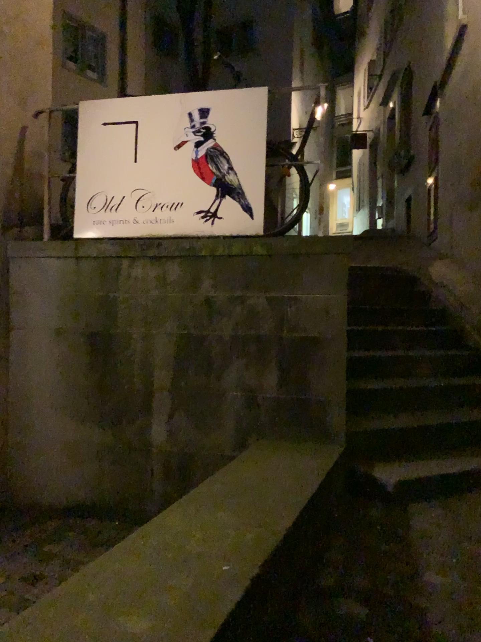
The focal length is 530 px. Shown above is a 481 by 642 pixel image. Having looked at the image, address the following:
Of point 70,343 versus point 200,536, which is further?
point 70,343

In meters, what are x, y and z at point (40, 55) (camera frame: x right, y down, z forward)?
(-1.37, -1.78, 3.64)

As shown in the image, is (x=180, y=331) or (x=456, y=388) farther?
(x=456, y=388)

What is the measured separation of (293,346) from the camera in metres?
3.07

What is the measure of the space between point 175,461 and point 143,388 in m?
0.49

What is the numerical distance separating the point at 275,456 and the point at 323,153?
1.78m

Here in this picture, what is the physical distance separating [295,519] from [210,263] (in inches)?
66.1

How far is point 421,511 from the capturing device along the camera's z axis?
2658 millimetres

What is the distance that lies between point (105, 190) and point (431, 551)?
8.97 ft

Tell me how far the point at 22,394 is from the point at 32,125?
178 centimetres

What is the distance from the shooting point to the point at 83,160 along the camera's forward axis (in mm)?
3482

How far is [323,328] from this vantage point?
3012 mm

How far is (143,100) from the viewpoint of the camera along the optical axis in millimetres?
3412

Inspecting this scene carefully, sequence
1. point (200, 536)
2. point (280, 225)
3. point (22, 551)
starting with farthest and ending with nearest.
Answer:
point (280, 225), point (22, 551), point (200, 536)

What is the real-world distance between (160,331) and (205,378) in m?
0.41

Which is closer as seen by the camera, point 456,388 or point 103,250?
point 103,250

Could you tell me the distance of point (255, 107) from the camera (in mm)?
3215

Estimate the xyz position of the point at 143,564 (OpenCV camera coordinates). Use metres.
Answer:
(-0.28, 0.73, 1.54)

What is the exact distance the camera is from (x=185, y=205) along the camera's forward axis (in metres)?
3.29

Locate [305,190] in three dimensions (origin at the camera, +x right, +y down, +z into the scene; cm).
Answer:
(41, -76, 326)

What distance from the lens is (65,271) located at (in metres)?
3.41

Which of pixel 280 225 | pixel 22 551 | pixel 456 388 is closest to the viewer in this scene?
pixel 22 551

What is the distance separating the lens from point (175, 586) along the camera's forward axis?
141 centimetres
